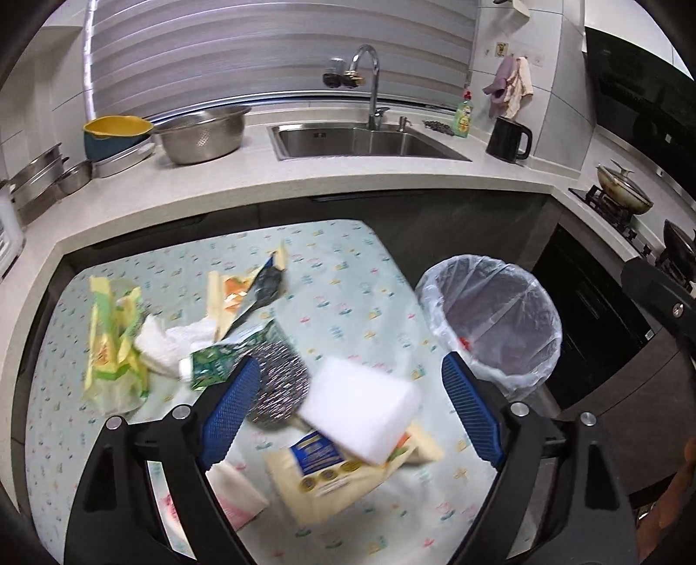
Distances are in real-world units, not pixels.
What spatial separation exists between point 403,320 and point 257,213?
1.174ft

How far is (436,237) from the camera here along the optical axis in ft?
2.442

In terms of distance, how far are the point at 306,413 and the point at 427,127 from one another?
3.917ft

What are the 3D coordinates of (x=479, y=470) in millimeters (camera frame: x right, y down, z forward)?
(134, 193, 200)

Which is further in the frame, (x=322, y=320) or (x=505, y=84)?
(x=505, y=84)

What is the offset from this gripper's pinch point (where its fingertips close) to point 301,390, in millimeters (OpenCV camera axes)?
(-40, 55, 78)

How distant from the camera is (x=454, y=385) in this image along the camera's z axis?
9.8 centimetres

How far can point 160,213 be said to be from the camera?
1.335 feet

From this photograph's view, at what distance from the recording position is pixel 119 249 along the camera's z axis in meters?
0.401

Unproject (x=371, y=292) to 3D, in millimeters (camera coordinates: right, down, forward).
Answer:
(31, 15, 370)

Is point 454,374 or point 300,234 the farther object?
point 300,234

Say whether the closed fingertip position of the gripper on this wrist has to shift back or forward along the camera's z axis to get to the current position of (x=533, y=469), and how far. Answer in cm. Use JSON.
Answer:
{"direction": "back", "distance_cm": 8.8}

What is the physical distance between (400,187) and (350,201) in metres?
0.118

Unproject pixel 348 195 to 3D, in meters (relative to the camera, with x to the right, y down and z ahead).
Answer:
(-0.001, -0.183, 0.545)

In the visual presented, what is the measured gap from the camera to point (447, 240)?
77.2cm

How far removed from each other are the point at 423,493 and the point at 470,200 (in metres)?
0.711

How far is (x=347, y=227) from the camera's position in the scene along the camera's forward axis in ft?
1.589

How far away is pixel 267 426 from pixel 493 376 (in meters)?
0.259

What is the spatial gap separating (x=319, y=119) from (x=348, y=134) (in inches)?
5.21

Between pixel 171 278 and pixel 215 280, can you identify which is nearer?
pixel 215 280

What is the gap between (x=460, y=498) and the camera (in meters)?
0.179

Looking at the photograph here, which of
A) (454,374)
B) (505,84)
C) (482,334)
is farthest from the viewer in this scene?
(505,84)

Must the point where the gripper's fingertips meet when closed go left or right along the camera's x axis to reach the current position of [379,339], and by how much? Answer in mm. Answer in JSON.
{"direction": "right", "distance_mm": 37}

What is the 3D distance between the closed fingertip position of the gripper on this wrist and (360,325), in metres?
0.200

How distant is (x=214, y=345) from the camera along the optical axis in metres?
0.254

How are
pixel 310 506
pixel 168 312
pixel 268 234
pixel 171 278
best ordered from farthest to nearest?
1. pixel 268 234
2. pixel 171 278
3. pixel 168 312
4. pixel 310 506

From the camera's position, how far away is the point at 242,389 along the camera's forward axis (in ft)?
0.301
